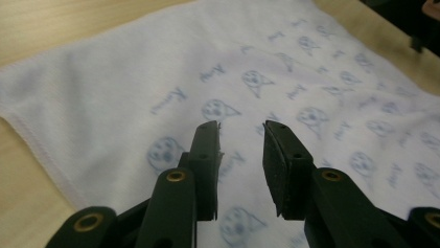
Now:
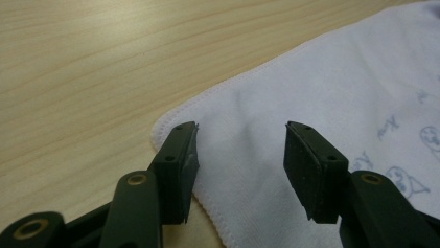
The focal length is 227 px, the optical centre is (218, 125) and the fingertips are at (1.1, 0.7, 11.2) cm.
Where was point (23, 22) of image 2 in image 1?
out of view
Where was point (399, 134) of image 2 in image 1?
[225, 77]
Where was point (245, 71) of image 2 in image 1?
[82, 38]
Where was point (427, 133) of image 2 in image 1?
[249, 75]
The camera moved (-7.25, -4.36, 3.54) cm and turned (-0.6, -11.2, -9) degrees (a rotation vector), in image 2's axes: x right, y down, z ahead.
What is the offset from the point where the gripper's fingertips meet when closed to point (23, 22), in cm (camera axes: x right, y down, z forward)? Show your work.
Same point in image 1: out of view, so can't triangulate
Estimated depth ≈ 12.7 cm
Right of the camera = (x − centre x) × depth / focal length = (23 − 218) × 12.7 / 227 = -10.9 cm
Down from the camera = (y − centre y) × depth / focal length = (22 − 125) × 12.7 / 227 = -5.8 cm
Offset = (right, down, depth) − fingertips = (-10.9, -5.8, 12.7) − (1.1, 0.7, 11.2) = (-12.0, -6.5, 1.5) cm
Is that point where the fingertips would close? no
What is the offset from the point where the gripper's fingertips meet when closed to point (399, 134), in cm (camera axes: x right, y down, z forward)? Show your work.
Same point in image 1: (225, 77)
Lens distortion: small
With the camera's turn undone = (225, 77) rotated by (0.6, 11.2, 9) degrees = (278, 78)
Disparity in x = 278 − 399 = -121 px
Pixels from centre = 278 − 218 = 60 px
Depth = (focal length × move right − pixels from centre × move ahead) / disparity = (227 × (-7.25) − 60 × 3.54) / (-121) = (-1645.75 − 212.4) / (-121) = -1858.15 / (-121) = 15.4 cm
Right of the camera ≈ 12.5 cm
Down from the camera ≈ 0.6 cm
Offset = (right, down, depth) − fingertips = (12.5, 0.6, 15.4) − (1.1, 0.7, 11.2) = (11.4, -0.1, 4.2) cm
Is that point where the fingertips would close? no
